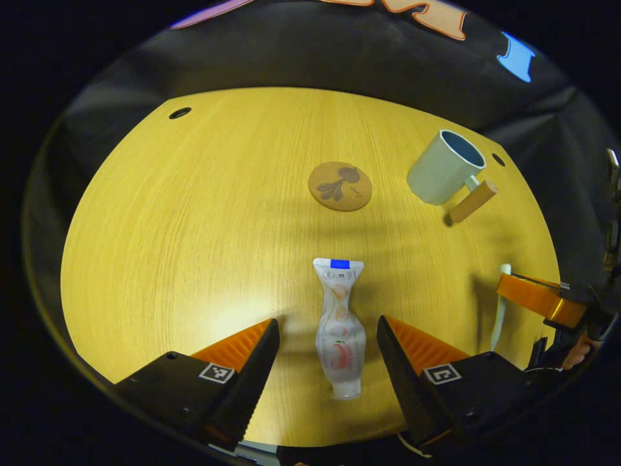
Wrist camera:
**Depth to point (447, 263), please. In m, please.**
It's roughly 0.225m from the lens.

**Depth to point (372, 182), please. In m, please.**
It's roughly 0.271m from the lens.

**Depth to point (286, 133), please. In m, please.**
It's roughly 0.301m from the lens.

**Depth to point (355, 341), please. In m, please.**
It's roughly 0.145m from the lens.

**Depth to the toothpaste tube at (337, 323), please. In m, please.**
It's roughly 0.154m from the lens.

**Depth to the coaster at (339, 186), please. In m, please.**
It's roughly 0.258m from the lens.

